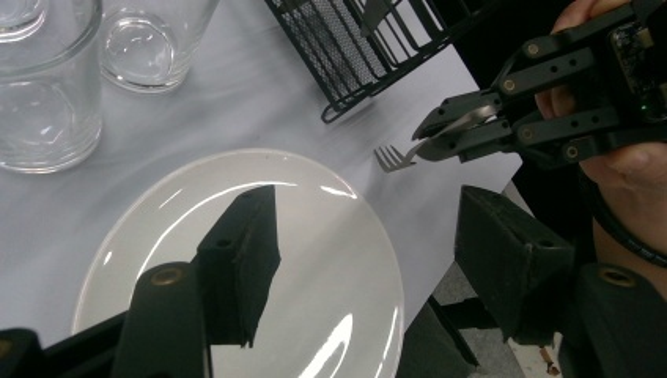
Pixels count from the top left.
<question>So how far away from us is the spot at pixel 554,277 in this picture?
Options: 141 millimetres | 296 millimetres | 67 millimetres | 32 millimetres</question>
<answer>67 millimetres</answer>
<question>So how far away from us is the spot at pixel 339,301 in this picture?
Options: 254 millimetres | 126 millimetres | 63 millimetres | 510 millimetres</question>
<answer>254 millimetres</answer>
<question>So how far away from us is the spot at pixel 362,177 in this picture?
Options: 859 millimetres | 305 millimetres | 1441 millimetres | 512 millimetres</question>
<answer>305 millimetres</answer>
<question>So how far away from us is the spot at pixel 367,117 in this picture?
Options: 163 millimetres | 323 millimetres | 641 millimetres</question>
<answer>323 millimetres</answer>
